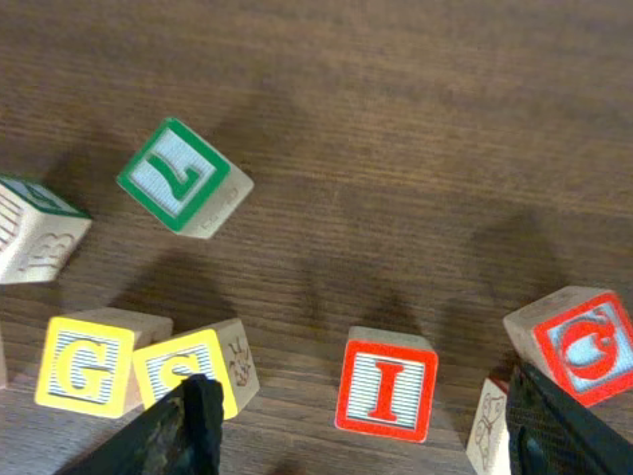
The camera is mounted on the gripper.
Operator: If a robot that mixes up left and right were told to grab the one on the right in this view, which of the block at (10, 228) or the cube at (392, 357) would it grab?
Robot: The block.
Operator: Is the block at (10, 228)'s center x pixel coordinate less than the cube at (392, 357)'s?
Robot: Yes.
